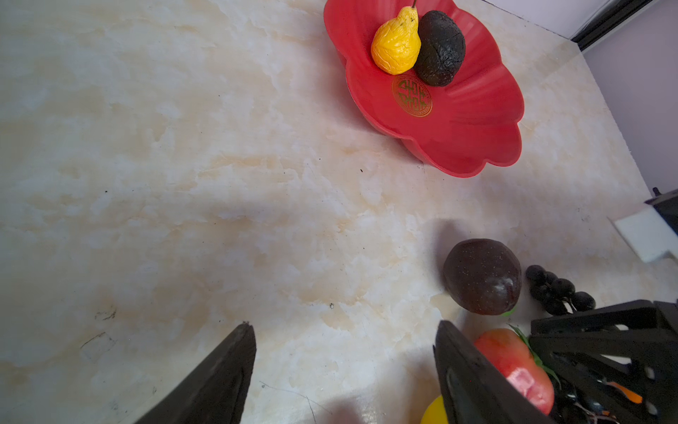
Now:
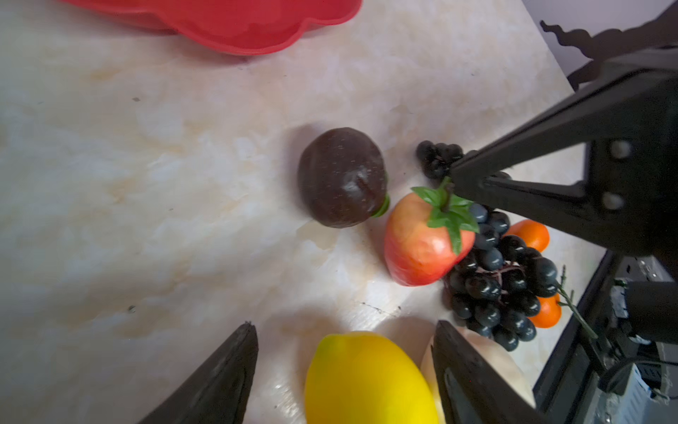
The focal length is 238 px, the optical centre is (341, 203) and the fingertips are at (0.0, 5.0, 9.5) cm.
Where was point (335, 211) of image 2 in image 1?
[481, 300]
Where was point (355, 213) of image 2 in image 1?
[495, 308]
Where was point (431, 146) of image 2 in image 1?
[543, 272]
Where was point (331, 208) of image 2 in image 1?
[479, 296]
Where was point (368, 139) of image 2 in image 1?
[516, 258]
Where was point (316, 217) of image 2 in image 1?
[455, 296]
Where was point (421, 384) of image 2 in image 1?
out of view
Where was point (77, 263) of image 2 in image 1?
[313, 261]
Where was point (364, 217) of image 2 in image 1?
[497, 313]
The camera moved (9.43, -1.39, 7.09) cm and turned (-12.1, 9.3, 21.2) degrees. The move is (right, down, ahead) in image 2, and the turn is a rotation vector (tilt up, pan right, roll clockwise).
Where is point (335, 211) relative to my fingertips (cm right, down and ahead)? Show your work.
Match in image 1: (481, 300)
Lens distortion: small
Corrected for the turn = (481, 300) rotated by (12.1, -9.3, -21.2) degrees = (443, 198)
Parallax in x = 443 − 335 = 108 px
Pixels from centre = 443 − 341 = 102 px
Depth = (focal length × move right − pixels from centre × move ahead) ÷ parallax = (238 × 9.43 − 102 × 7.09) ÷ 108 = (2244.34 − 723.18) ÷ 108 = 1521.16 ÷ 108 = 14.1 cm
Right of the camera = (x − centre x) × depth ÷ focal length = (335 − 341) × 14.1 ÷ 238 = -0.4 cm
Down from the camera = (y − centre y) × depth ÷ focal length = (211 − 203) × 14.1 ÷ 238 = 0.5 cm
Offset = (right, down, depth) − fingertips = (-0.4, 0.5, 14.1) − (0.0, 5.0, 9.5) = (-0.4, -4.5, 4.6) cm
Between the fingers? no
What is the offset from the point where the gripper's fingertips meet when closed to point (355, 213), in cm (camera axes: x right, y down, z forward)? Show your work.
Match in image 1: (495, 308)
Lens distortion: small
Corrected for the turn = (495, 308) rotated by (12.1, -9.3, -21.2) degrees = (455, 200)
Parallax in x = 455 − 355 = 100 px
Pixels from centre = 455 − 341 = 114 px
Depth = (focal length × move right − pixels from centre × move ahead) ÷ parallax = (238 × 9.43 − 114 × 7.09) ÷ 100 = (2244.34 − 808.26) ÷ 100 = 1436.08 ÷ 100 = 14.4 cm
Right of the camera = (x − centre x) × depth ÷ focal length = (355 − 341) × 14.4 ÷ 238 = 0.8 cm
Down from the camera = (y − centre y) × depth ÷ focal length = (213 − 203) × 14.4 ÷ 238 = 0.6 cm
Offset = (right, down, depth) − fingertips = (0.8, 0.6, 14.4) − (0.0, 5.0, 9.5) = (0.8, -4.4, 4.9) cm
Between the fingers? no
